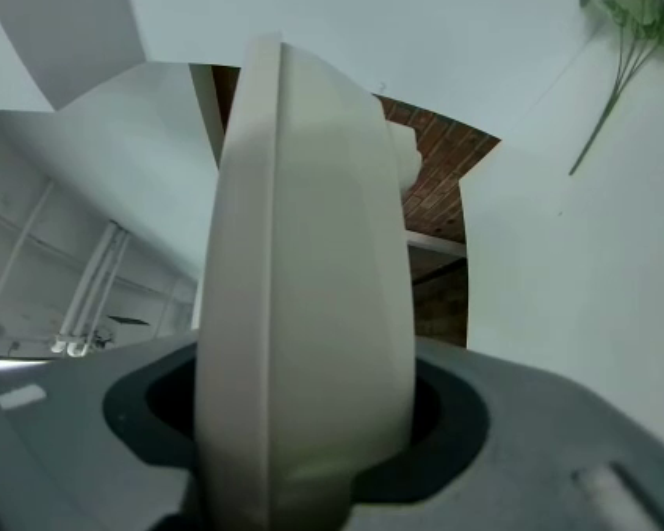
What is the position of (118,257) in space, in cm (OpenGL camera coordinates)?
(-175.6, -2.3, -151.8)

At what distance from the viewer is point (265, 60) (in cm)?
7.2

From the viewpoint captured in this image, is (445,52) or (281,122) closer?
(281,122)

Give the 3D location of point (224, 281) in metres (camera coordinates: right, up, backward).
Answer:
(-0.029, -0.005, -0.062)

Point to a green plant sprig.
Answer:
(642, 21)

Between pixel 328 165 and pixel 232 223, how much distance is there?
37mm

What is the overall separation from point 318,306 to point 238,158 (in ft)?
0.17

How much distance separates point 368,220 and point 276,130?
4.4 cm

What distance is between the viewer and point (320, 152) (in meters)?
0.07

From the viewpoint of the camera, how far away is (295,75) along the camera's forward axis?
0.245 ft

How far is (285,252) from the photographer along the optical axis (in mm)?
66

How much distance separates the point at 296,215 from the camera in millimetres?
69

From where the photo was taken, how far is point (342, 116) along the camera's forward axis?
0.08 m

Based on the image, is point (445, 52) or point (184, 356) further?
point (445, 52)

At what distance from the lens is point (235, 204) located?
0.212 feet

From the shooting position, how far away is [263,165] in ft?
0.22

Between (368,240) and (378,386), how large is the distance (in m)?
0.04

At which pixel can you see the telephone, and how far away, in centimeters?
(301, 287), 6.7 centimeters
